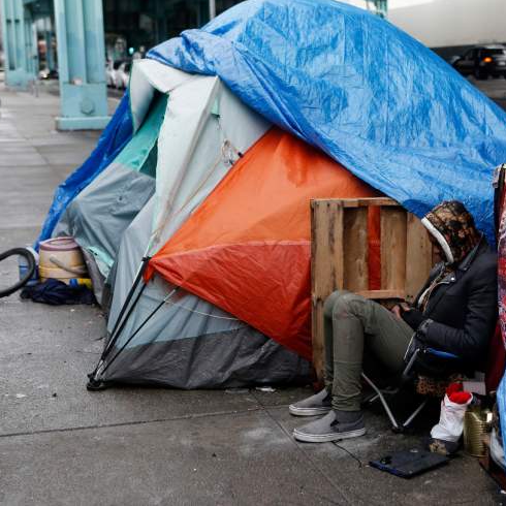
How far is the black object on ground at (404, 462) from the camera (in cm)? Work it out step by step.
Opposite edges: (379, 470), (446, 455)
Physical span ≈ 29.4 cm
Span in pixels = √((446 - 379)² + (470 - 455)²) = 69 px
Focal length ≈ 960 px
Distance from the camera = focal length · physical span / span in pixels = 960 · 29.4 / 69 = 409.0 cm
